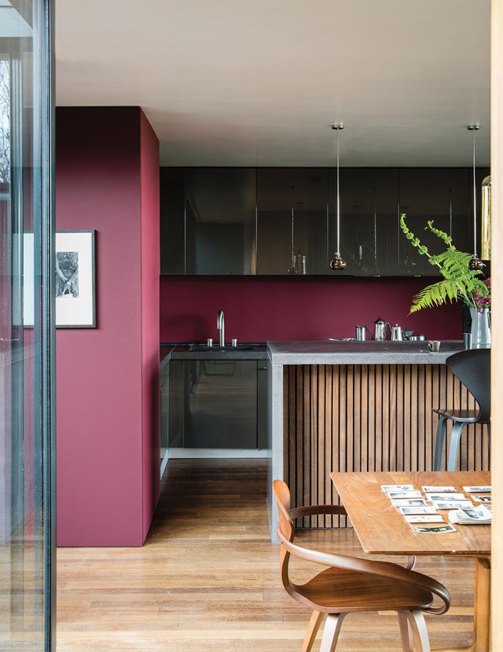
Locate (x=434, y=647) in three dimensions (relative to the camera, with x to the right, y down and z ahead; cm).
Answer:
(75, 132, 259)

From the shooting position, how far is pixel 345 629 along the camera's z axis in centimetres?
280

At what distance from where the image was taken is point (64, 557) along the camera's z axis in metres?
3.58

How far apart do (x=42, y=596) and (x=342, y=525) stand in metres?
2.64

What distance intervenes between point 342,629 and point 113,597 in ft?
3.66

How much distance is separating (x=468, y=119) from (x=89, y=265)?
2.64 metres

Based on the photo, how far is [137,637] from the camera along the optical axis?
2721 millimetres

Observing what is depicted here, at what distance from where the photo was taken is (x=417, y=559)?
11.5 ft

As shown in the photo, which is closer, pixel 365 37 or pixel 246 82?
pixel 365 37

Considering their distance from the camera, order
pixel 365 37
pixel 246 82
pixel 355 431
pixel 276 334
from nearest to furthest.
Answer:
1. pixel 365 37
2. pixel 246 82
3. pixel 355 431
4. pixel 276 334

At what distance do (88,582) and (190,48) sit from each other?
8.78 ft

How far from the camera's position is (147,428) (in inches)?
156

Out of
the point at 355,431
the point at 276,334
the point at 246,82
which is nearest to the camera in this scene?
the point at 246,82

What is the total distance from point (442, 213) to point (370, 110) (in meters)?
2.00

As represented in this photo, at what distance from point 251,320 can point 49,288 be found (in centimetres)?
452

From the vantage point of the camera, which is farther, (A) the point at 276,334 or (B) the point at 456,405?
(A) the point at 276,334

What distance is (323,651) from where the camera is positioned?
1.90 metres

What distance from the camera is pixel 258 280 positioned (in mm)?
6219

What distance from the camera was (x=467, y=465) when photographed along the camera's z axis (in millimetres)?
4062

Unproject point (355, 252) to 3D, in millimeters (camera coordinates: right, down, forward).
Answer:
(948, -664, 5746)

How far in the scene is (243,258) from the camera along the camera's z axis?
226 inches

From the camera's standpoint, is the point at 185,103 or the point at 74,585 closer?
the point at 74,585

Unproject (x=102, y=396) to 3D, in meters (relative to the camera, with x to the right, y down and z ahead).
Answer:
(-0.88, 0.42, 3.77)
